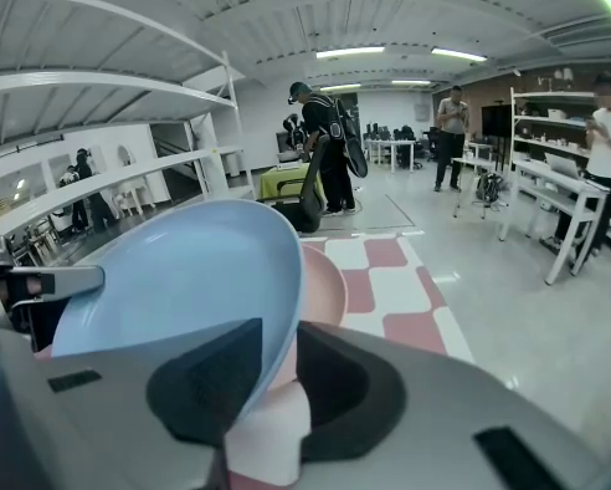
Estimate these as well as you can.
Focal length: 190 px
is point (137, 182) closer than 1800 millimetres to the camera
no
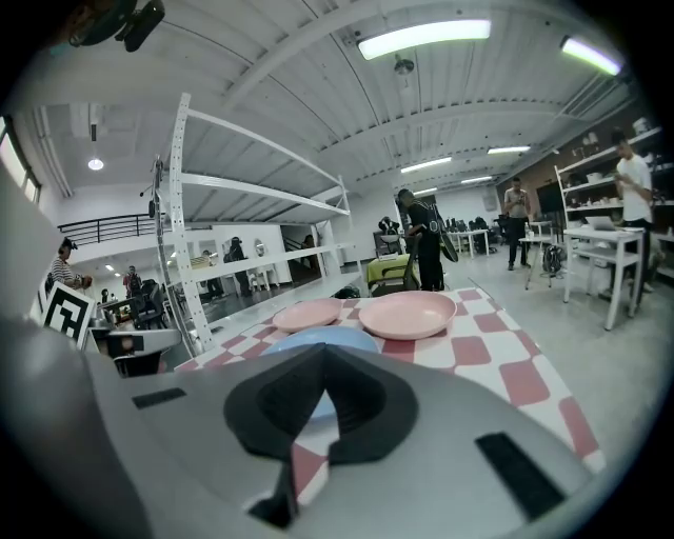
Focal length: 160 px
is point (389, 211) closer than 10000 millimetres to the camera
yes
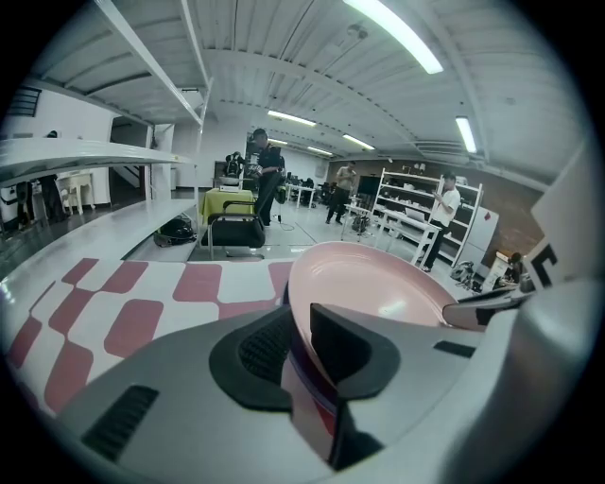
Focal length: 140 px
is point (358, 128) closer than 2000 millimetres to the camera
no
